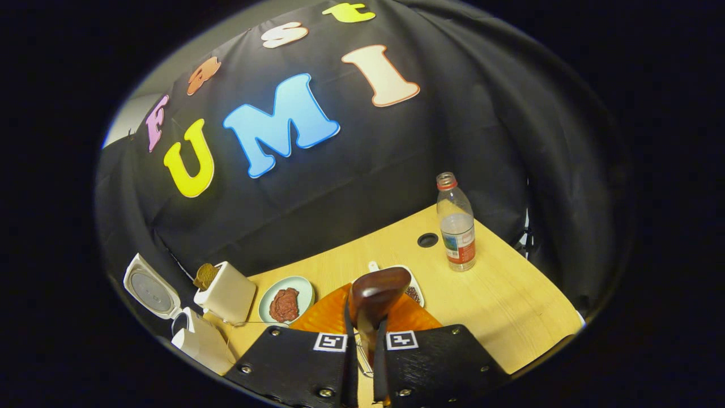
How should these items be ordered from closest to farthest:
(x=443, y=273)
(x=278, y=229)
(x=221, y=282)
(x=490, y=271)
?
(x=490, y=271), (x=443, y=273), (x=221, y=282), (x=278, y=229)

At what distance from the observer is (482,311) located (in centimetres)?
20.4

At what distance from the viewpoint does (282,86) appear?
1.315ft

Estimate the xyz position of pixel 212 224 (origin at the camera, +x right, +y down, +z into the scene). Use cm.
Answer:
(-63.1, 7.6, 55.9)

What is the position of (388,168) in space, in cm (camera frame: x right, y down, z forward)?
(7.3, -13.3, 51.5)

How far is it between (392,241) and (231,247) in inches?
25.97

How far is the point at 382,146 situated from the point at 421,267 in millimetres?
377

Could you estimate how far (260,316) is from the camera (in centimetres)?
37.1

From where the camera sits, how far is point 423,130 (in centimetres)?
46.8

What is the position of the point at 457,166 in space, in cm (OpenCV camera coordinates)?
(30.4, -15.3, 51.5)

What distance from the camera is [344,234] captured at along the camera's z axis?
1.983 feet

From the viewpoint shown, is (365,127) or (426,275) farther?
(365,127)

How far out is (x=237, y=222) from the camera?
56.8 centimetres

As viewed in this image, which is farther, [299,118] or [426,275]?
[299,118]

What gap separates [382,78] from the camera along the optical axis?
0.401 meters

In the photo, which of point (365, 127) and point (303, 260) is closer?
point (365, 127)

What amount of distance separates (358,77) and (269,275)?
0.842 metres

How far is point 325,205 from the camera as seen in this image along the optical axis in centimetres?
55.8

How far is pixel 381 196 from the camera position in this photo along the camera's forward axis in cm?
55.1

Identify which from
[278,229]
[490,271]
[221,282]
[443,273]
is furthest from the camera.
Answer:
[278,229]

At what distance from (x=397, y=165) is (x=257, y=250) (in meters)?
0.632

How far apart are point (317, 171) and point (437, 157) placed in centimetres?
36.7

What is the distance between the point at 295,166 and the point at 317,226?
0.771 feet
